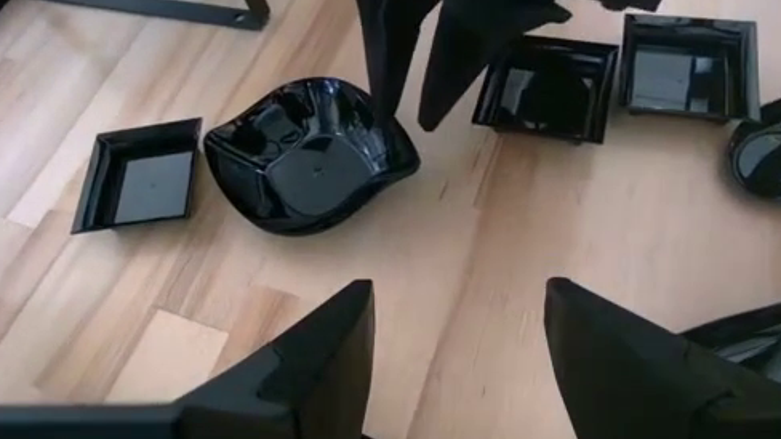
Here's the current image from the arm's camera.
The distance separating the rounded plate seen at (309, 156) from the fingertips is 17.3 cm.
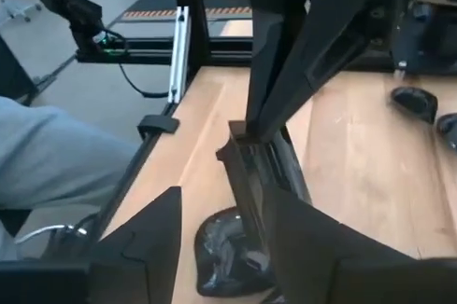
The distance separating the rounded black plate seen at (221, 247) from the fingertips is 17.4 cm.
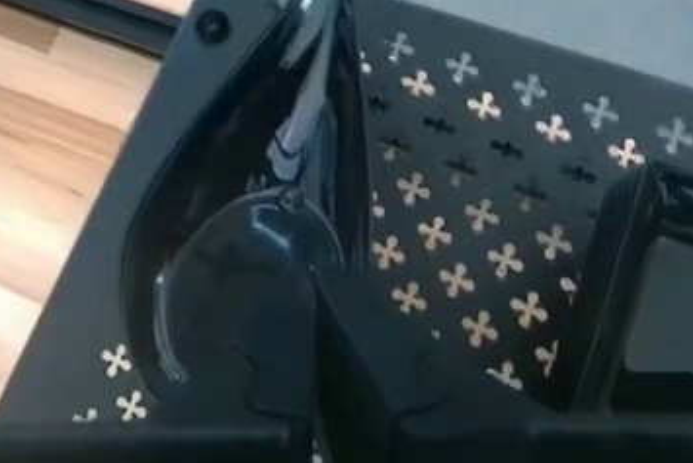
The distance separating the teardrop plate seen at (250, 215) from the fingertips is 3.6 cm.
